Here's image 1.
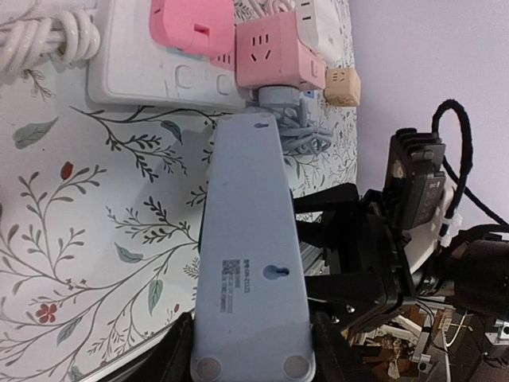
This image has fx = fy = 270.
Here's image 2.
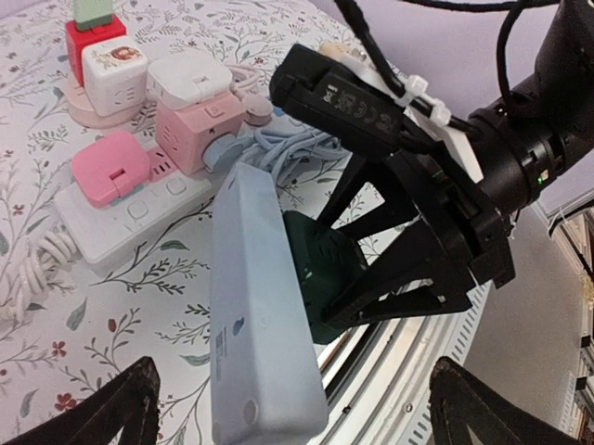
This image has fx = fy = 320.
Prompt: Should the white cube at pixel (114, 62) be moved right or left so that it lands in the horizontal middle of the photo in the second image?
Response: right

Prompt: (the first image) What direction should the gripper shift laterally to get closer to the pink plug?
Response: left

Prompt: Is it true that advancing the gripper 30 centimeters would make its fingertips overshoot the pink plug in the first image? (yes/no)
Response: yes

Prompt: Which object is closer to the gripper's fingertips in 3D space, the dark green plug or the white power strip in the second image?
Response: white power strip

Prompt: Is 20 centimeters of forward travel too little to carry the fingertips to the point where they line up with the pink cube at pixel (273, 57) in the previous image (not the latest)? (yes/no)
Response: no

